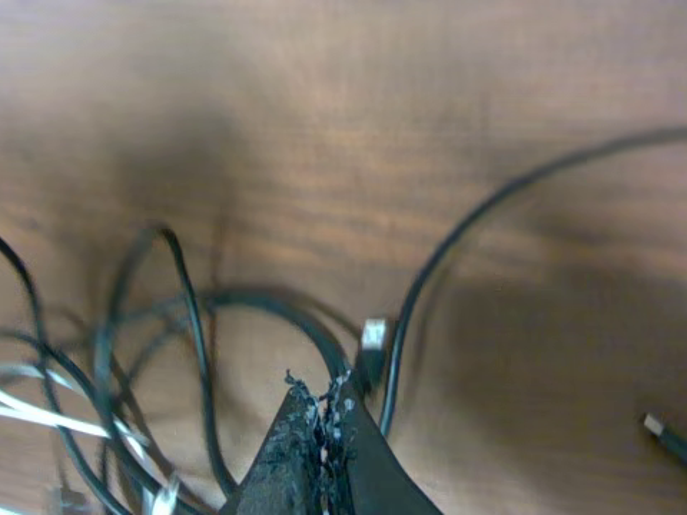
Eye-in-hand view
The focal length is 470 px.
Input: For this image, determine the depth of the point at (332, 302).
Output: around 9.3 inches
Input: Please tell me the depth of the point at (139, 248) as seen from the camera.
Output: around 10.4 inches
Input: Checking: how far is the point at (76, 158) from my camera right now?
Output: around 11.7 inches
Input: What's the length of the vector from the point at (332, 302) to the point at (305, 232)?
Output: around 1.7 inches
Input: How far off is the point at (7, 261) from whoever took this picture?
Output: around 10.7 inches
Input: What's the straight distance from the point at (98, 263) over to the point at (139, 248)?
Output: around 1.1 inches
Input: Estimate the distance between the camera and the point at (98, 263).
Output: around 10.3 inches
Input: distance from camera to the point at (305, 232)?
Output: around 10.0 inches
